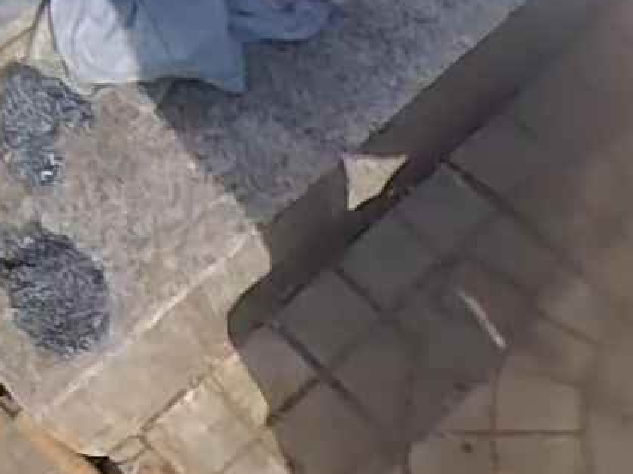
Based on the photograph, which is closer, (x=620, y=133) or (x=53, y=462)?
(x=53, y=462)

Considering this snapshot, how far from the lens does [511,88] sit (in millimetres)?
915

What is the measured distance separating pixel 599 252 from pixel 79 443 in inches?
19.16

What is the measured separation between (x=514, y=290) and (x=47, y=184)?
41.6cm

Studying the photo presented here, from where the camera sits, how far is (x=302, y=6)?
32.68 inches

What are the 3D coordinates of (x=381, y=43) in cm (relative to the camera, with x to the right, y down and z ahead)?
(5.6, -16.7, 83.0)

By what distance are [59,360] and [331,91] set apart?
0.307 metres

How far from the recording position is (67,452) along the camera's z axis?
2.674ft

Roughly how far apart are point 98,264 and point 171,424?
17.3 cm

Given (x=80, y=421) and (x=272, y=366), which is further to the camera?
(x=272, y=366)

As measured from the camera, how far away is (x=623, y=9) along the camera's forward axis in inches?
36.69

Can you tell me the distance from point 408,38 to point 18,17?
0.344m

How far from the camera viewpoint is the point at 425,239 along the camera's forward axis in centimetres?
91.4

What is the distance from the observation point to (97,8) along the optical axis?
81.2cm

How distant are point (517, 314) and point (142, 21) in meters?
0.413

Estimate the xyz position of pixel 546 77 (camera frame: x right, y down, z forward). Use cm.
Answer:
(22.3, -15.5, 92.6)

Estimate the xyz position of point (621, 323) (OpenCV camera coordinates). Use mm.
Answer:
(276, 79, 859)

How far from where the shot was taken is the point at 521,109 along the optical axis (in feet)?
3.074

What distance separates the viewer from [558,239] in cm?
88.9

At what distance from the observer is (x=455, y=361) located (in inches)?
33.98
